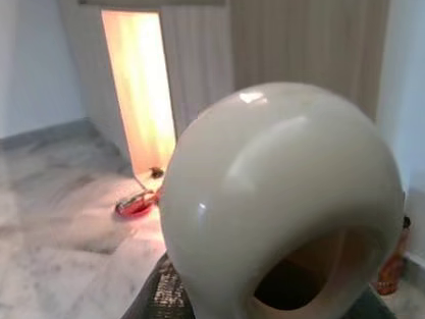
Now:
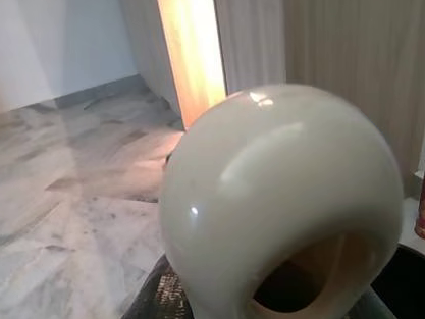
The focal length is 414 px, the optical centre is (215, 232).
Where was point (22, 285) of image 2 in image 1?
out of view
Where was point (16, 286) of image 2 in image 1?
out of view
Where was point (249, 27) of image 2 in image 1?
[200, 87]
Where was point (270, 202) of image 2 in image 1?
moved
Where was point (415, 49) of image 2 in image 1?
hidden
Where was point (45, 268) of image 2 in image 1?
out of view
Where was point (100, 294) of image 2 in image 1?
out of view
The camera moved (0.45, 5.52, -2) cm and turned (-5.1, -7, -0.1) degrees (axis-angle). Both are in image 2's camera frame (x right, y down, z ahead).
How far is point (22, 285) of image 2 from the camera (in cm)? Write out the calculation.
In image 1: out of view, so can't triangulate
Depth: about 131.6 cm
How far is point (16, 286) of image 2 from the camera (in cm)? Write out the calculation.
In image 1: out of view, so can't triangulate
Depth: about 131.6 cm
